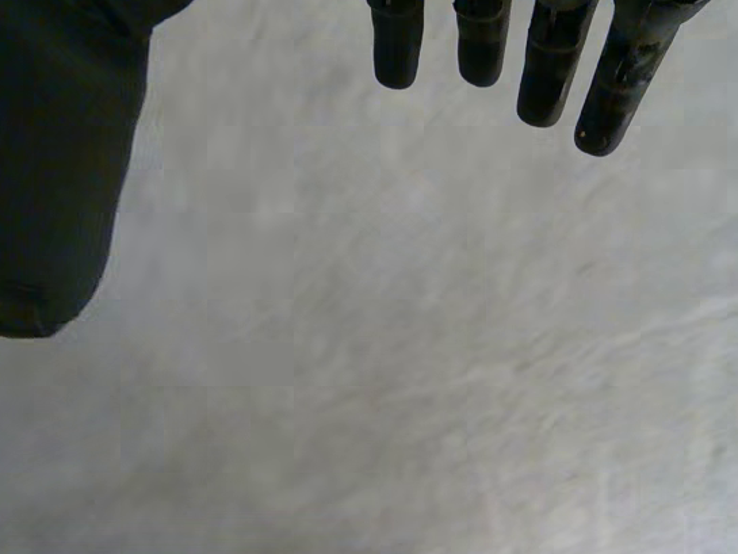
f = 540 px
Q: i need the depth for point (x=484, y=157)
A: 60.9cm
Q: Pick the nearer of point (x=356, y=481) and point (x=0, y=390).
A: point (x=0, y=390)
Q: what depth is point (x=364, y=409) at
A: 81.6cm
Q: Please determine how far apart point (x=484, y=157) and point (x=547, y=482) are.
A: 65.1cm
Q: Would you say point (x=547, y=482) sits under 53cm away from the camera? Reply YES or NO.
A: NO
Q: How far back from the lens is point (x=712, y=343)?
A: 81.1cm
